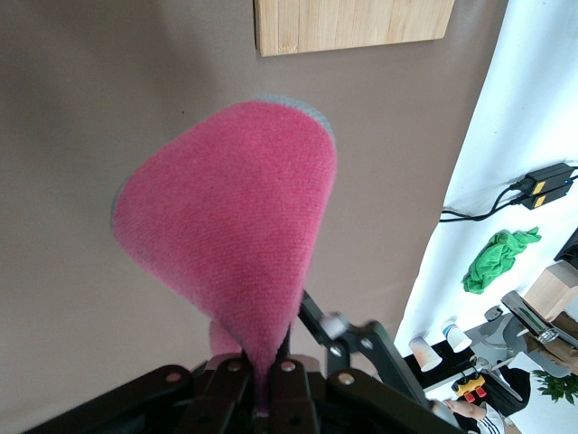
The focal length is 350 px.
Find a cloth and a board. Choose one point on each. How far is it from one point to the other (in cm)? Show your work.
Cloth: at (239, 240), depth ~ 13.2 cm
Board: at (352, 23), depth ~ 38.0 cm
Offset across the image ~ 24.0 cm
Depth offset = 38.0 - 13.2 = 24.8 cm
Distance = sqrt(offset across the image**2 + depth offset**2) = sqrt(24.0**2 + 24.8**2) = 34.5 cm
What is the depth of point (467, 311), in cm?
112.3
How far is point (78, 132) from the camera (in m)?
0.354
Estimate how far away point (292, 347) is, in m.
0.816
